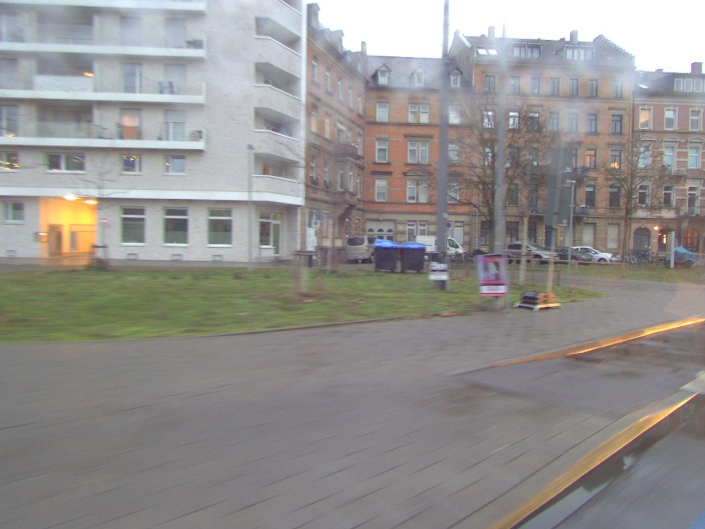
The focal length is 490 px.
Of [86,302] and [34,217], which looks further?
[34,217]

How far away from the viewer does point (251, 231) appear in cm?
3161

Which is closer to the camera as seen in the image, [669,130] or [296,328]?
[296,328]

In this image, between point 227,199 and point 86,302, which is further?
point 227,199

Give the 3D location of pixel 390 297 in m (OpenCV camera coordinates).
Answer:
(0.96, 0.80, 12.62)

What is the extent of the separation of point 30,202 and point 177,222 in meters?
9.15

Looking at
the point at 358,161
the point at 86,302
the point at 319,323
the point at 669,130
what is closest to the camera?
the point at 319,323

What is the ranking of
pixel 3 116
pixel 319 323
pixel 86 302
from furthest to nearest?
pixel 86 302
pixel 3 116
pixel 319 323

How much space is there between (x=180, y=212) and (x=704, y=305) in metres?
31.3

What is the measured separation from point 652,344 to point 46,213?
112ft

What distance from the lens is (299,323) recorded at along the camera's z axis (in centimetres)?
794

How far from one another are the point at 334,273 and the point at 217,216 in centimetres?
1419

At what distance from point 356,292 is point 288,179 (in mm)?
20759

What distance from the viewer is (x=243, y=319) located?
821 centimetres

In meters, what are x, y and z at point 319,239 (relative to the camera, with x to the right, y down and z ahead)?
(-2.56, -1.83, 37.82)

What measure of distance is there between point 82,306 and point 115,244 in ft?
78.1

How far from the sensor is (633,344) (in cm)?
840

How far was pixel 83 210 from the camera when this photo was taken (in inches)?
1432

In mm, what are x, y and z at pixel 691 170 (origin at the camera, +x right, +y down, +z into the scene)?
(33292, -8933, 49961)

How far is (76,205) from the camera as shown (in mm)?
35273

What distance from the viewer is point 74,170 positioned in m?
30.3

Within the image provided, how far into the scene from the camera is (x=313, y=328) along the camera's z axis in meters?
7.64

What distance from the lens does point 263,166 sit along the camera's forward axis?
36478mm
